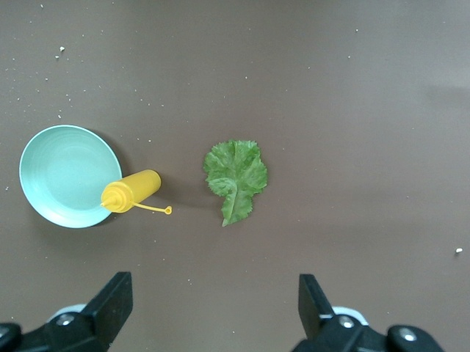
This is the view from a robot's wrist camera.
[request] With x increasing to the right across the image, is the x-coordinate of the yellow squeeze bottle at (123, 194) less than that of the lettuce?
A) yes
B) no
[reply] A) yes
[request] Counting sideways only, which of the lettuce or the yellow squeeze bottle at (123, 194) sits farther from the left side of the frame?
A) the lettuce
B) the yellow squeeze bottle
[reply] A) the lettuce
